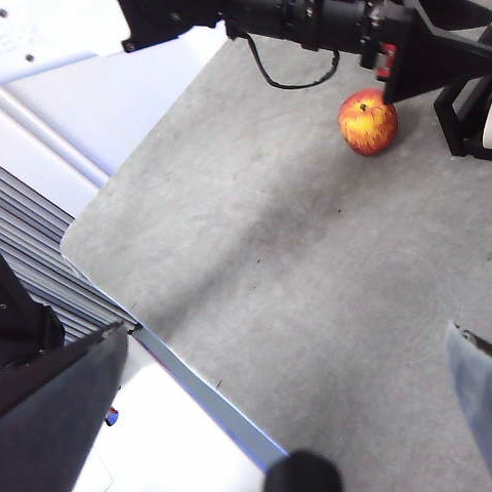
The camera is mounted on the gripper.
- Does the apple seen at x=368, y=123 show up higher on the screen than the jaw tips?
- Yes
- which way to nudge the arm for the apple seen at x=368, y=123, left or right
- Right
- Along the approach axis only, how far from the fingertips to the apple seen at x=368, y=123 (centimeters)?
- About 43.7 centimeters
